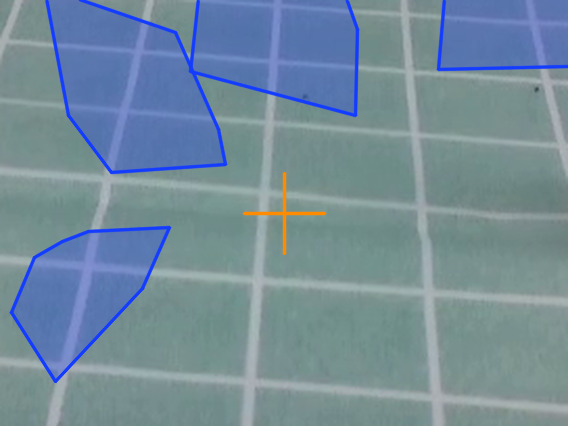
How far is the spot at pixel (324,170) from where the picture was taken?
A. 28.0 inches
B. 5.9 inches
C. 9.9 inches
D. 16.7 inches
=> D.
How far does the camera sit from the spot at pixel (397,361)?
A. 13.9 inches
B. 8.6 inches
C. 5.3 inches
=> A.
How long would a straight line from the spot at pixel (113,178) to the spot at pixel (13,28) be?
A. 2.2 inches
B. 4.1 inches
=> B.
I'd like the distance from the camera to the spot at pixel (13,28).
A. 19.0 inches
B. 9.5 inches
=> A.
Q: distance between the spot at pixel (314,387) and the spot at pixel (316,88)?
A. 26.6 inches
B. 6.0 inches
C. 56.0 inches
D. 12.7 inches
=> B.
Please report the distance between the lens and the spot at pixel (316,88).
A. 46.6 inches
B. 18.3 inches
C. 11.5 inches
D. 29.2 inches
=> B.
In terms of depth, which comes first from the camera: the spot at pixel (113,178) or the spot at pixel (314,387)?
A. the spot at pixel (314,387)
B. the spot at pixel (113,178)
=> A.
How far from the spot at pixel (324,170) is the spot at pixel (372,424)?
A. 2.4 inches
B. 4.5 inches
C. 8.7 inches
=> B.
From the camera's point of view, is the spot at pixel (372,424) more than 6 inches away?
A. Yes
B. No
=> A.
